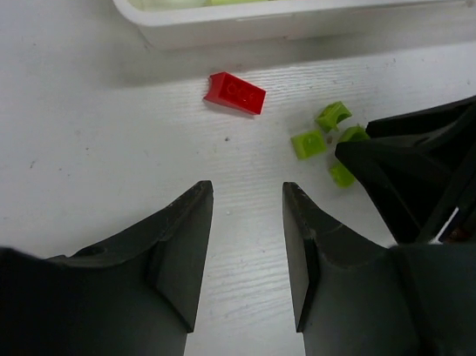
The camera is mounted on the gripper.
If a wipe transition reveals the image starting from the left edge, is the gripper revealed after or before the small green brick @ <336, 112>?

before

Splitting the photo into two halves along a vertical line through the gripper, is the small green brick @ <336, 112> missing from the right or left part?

left

